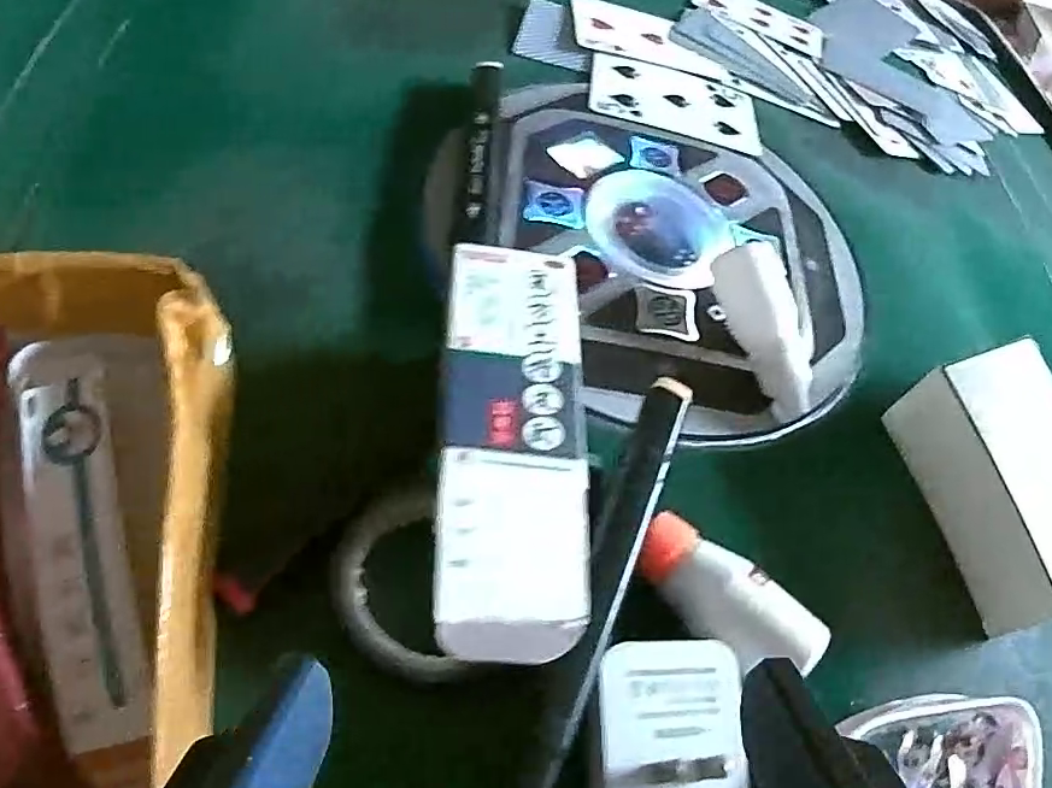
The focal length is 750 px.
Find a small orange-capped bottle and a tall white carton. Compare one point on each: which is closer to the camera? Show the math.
Small orange-capped bottle: at (736, 594), depth ≈ 20.6 cm
Tall white carton: at (513, 450), depth ≈ 17.7 cm
Depths: 17.7 < 20.6
Closer to the camera: tall white carton
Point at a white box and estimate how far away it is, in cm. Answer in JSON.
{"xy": [1014, 486], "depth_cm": 22.8}
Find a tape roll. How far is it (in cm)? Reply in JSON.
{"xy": [375, 594], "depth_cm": 21.1}
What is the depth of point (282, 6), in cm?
31.0
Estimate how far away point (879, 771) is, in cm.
8.5
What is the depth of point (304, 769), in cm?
10.1
